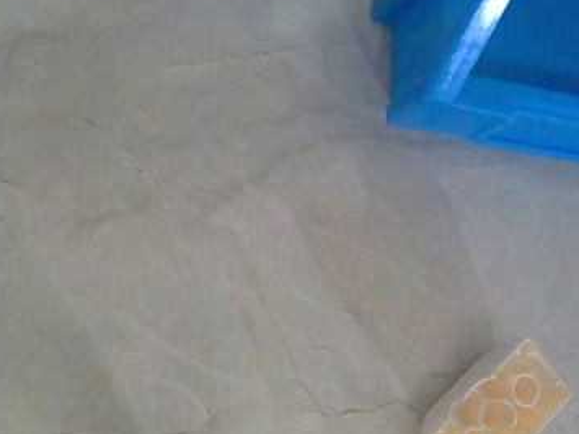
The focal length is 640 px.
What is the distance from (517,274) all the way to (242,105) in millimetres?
152

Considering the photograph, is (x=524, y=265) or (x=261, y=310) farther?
(x=524, y=265)

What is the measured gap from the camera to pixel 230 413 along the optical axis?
0.25 m

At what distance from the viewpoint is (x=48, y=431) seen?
0.762 feet

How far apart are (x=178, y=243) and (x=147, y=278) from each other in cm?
1.9

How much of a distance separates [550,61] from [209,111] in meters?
0.18

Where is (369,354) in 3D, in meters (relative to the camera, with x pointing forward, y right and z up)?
(0.277, 0.034, -0.059)

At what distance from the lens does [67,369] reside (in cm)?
23.8

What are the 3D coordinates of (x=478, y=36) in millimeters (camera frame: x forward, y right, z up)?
(222, 65, 62)

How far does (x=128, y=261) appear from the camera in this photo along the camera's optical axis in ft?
0.83

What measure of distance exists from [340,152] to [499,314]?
10.5 centimetres

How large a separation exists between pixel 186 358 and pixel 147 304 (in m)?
0.03

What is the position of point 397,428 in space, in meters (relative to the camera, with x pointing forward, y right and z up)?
(0.275, 0.046, -0.090)

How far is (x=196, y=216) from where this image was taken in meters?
0.26

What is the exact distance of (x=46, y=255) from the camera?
24.3cm

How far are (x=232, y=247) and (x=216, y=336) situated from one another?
37 millimetres

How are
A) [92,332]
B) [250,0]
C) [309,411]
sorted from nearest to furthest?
[92,332] < [309,411] < [250,0]

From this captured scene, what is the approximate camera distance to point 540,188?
0.32 metres

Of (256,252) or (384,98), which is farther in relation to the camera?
(384,98)

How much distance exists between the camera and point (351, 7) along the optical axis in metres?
0.31

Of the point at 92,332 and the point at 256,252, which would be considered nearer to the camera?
the point at 92,332

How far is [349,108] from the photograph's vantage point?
295mm

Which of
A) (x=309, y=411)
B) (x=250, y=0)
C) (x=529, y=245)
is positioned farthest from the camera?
(x=529, y=245)
